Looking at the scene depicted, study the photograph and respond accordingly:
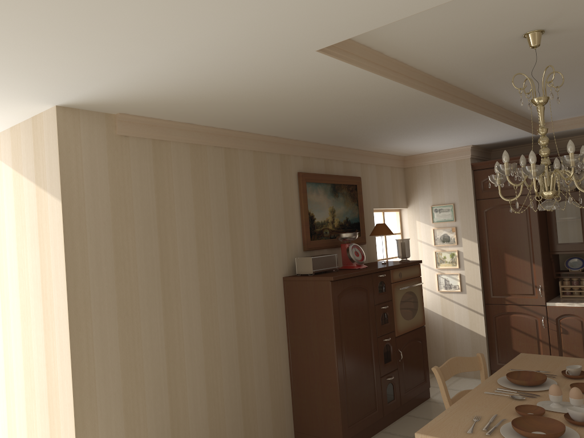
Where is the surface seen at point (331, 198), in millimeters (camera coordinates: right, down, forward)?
(364, -194, 4716)

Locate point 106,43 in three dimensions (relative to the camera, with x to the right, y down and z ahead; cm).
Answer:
(-74, -70, 202)

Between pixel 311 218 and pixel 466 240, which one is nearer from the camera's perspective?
pixel 311 218

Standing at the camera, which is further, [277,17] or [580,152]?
[580,152]

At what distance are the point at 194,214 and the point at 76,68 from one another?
55.6 inches

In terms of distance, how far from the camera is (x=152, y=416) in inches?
123

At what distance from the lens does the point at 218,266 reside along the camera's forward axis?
3.63m

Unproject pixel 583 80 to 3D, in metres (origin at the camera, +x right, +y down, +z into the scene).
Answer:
(2.01, -0.96, 3.49)

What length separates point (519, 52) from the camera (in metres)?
2.81

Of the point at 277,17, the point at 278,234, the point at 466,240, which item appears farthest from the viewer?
the point at 466,240

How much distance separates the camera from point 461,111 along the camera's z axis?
3725 millimetres

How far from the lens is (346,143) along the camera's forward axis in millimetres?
4706

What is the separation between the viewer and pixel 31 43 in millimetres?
1969

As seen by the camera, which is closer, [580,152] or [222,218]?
[580,152]

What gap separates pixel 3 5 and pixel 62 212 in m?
1.36

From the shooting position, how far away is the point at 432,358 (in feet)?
18.9

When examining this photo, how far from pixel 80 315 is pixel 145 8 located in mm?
1793

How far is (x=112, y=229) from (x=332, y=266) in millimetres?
1926

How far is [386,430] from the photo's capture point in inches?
166

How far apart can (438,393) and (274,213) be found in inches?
102

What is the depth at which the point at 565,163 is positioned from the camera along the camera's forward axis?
2.31 metres

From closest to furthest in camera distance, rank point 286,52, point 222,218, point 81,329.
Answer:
point 286,52 → point 81,329 → point 222,218

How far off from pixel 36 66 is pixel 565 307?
16.0 feet
